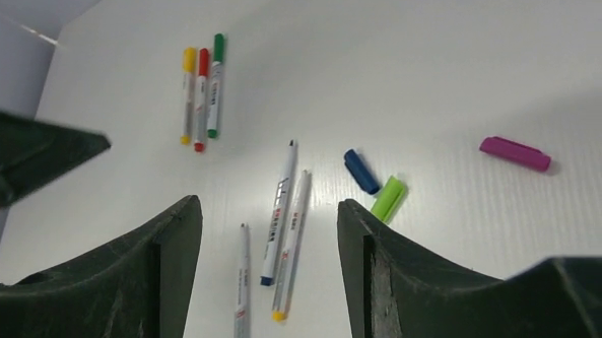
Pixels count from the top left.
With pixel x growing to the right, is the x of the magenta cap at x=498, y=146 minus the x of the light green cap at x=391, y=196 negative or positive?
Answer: positive
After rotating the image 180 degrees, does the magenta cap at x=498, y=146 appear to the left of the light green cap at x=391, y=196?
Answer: yes
